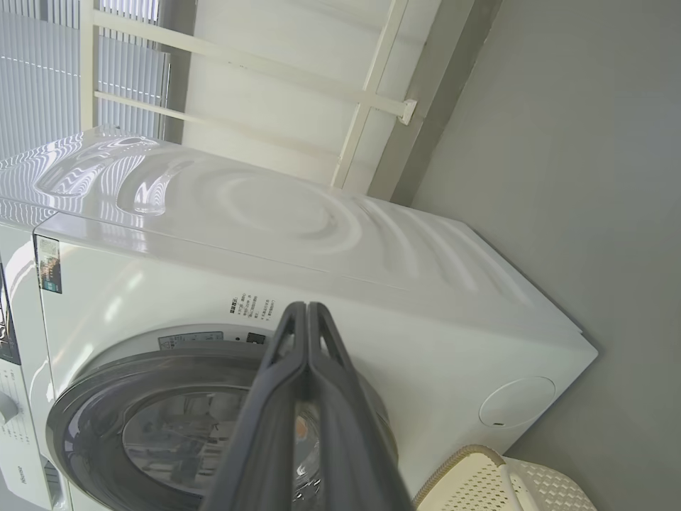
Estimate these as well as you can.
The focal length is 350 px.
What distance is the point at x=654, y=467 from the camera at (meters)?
0.391m
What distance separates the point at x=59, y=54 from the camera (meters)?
0.898m
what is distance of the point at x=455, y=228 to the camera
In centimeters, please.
71.6cm
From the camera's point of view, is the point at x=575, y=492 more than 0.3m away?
yes
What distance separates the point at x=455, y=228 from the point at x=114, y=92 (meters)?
1.022m
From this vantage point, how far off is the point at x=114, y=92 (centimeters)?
95.0cm
